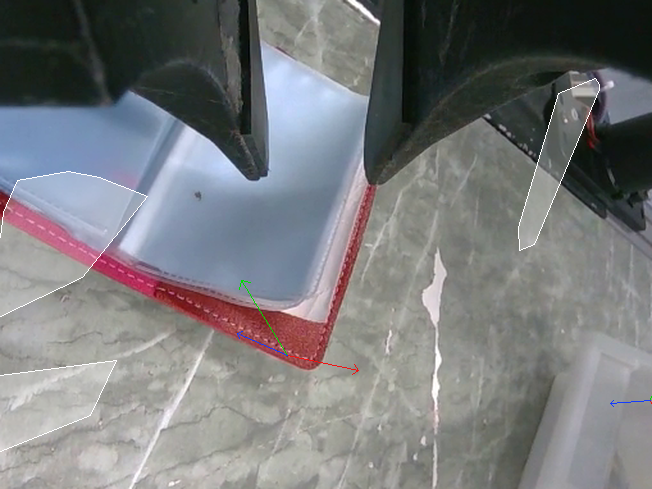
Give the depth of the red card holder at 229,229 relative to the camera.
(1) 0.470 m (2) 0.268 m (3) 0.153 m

(3)

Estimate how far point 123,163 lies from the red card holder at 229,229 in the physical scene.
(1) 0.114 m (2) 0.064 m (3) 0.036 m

(3)

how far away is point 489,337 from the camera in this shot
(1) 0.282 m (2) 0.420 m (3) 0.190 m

(1)

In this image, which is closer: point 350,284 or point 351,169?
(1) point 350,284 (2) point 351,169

(2)

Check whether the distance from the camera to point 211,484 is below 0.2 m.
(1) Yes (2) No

(1)

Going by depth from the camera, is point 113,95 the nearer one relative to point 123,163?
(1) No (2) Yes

(2)

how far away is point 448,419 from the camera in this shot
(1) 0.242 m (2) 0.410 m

(1)

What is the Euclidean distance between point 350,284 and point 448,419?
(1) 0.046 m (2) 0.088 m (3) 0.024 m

(2)

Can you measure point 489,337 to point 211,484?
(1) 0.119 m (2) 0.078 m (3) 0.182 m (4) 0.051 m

(3)

